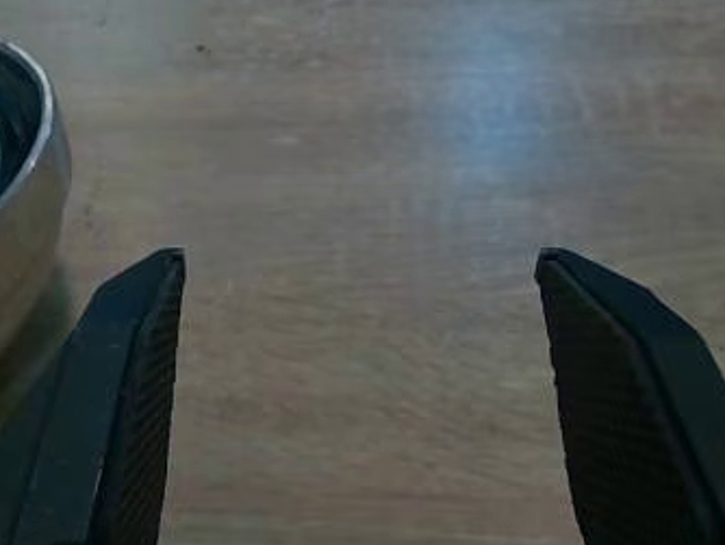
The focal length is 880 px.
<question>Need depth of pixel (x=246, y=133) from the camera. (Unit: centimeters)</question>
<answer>30.7 cm</answer>
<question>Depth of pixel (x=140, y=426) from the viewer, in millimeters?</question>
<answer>79 mm</answer>
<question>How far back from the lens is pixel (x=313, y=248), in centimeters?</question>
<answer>25.9 cm</answer>
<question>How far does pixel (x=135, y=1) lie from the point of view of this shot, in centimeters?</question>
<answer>40.0 cm</answer>
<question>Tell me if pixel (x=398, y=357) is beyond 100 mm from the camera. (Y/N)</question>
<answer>Y</answer>
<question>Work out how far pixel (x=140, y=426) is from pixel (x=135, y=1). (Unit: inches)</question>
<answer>14.2 in</answer>
